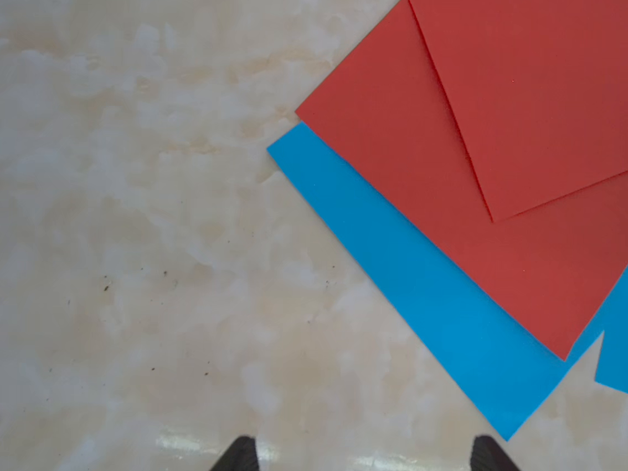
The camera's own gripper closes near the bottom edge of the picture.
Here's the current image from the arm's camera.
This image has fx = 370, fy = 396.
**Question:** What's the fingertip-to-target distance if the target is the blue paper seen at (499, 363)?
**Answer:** 12.4 centimetres

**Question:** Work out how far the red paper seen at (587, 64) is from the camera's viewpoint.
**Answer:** 22.6 centimetres

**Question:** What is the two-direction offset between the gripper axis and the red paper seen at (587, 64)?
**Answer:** right 13.4 centimetres, then up 8.0 centimetres

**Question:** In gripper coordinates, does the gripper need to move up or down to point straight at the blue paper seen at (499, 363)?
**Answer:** down

